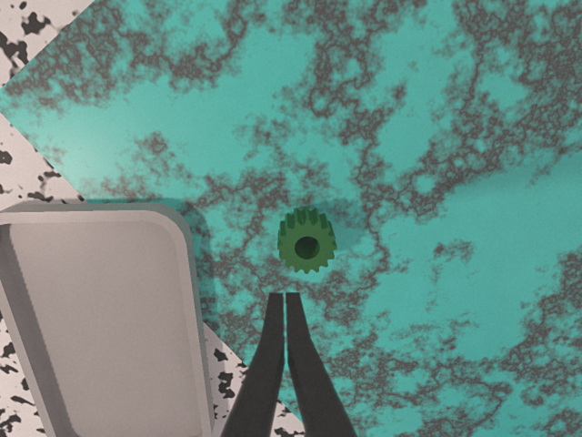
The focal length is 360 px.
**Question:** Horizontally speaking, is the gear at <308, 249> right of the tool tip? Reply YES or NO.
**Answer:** YES

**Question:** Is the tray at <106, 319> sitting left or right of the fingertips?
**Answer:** left

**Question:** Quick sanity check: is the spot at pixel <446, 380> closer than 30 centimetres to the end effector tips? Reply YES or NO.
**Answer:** YES

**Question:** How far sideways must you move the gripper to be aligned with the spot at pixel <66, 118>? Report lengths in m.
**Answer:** 0.113 metres left

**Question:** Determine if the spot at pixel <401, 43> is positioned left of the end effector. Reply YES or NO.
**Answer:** NO

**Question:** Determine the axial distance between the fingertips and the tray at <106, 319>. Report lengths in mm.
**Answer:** 86 millimetres

